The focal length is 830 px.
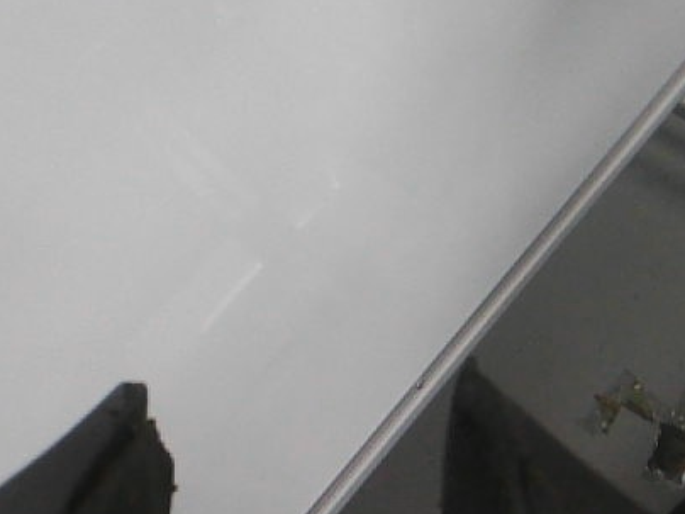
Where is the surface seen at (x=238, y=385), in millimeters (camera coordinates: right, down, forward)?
(-49, 60, 387)

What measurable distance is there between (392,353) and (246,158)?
143 mm

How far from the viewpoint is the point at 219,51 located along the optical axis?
33.6 cm

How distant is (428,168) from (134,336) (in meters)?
0.167

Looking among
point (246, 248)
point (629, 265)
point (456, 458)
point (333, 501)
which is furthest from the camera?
point (629, 265)

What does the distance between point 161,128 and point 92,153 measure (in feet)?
0.097

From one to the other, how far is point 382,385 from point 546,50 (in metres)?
0.197

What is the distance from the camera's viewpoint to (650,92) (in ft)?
1.647

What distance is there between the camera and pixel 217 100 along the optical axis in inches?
13.45

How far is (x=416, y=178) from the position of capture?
16.35 inches

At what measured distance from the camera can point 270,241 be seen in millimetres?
375

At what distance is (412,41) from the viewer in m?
0.389

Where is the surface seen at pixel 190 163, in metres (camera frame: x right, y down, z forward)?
(-0.063, -0.039, 0.342)

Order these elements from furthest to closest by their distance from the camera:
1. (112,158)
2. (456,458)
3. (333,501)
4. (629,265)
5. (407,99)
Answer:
(629,265)
(333,501)
(407,99)
(112,158)
(456,458)

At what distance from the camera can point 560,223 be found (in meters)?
0.485

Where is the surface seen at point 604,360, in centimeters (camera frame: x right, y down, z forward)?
(35.6, 14.1, 115.2)

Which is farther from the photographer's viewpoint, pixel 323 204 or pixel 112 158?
pixel 323 204

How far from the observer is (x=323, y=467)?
1.420 ft

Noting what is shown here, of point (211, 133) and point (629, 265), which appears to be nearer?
point (211, 133)

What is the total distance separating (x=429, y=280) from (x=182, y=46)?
0.608ft

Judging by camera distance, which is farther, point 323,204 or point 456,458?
point 323,204

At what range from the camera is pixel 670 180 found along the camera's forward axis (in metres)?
1.241

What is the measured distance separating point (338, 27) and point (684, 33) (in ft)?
0.813
